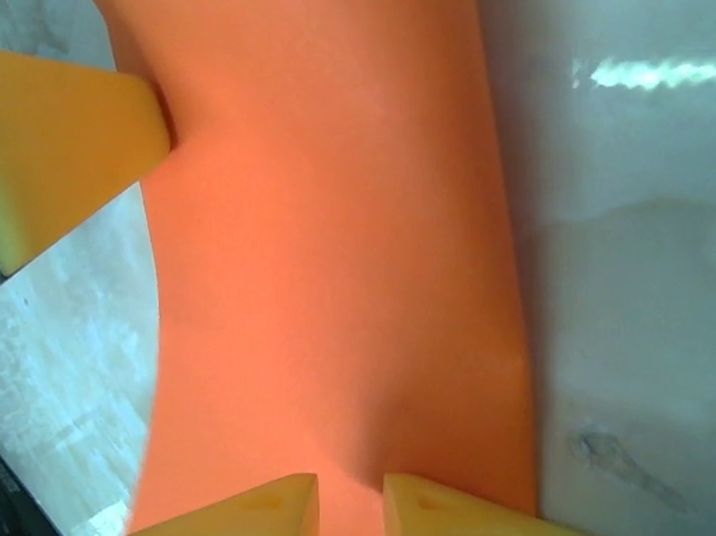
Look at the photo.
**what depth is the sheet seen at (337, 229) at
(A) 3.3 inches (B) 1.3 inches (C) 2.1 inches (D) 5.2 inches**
(A) 3.3 inches

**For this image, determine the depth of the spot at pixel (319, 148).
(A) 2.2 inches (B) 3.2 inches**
(B) 3.2 inches

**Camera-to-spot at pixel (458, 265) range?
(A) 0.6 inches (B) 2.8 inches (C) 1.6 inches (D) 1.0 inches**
(B) 2.8 inches

